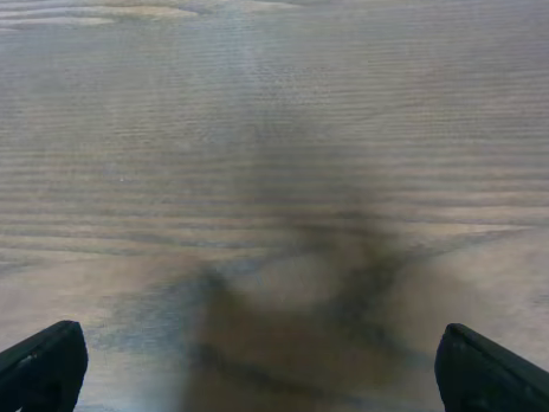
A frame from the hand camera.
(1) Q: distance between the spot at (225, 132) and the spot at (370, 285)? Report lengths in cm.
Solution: 11.9 centimeters
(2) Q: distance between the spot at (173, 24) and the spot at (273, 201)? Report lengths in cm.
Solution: 15.9 centimeters
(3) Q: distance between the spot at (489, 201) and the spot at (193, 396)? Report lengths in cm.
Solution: 17.6 centimeters
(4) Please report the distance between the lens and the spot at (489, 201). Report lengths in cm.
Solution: 20.6 centimeters
